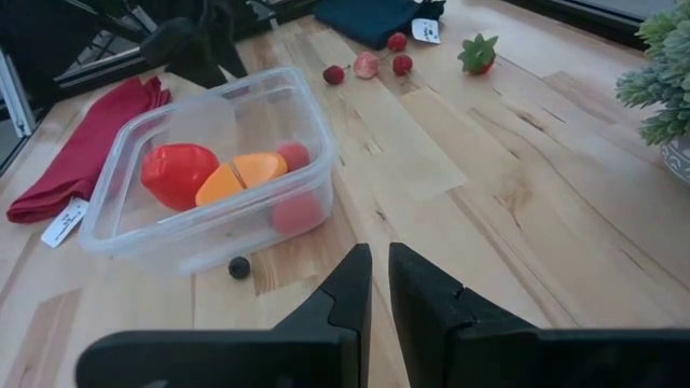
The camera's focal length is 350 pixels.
From where the camera is, is the spot at pixel x=455, y=56 the more distant one compared to the small dark berry at pixel x=239, y=267? Write 1 for yes and 0 for no.
Answer: 1
So how far away from us is the spot at pixel x=266, y=80 in this picture, in centimeters? Answer in a sentence.
Answer: That's 32.2 cm.
i need the depth for the spot at pixel x=488, y=137
Measure in centimeters. Tell me briefly.
Answer: Roughly 29.8 cm from the viewpoint.
Please determine whether the spot at pixel x=246, y=203 is closer to the camera than the spot at pixel x=81, y=201. Write 1 for yes and 0 for no.
Answer: 1
How far away from the viewer does the spot at pixel x=395, y=128 sit, in centimeters? Answer in a sentence.
Answer: The depth is 33.7 cm.
Find the depth of the spot at pixel x=594, y=250. Measure in centimeters. Tell me briefly.
Answer: Approximately 20.7 cm.
Give me the direct distance from the small dark berry at pixel x=239, y=267 to the spot at pixel x=594, y=250. Measure in centimeters. Answer in a sentence.
Answer: It comes to 22.8 cm.
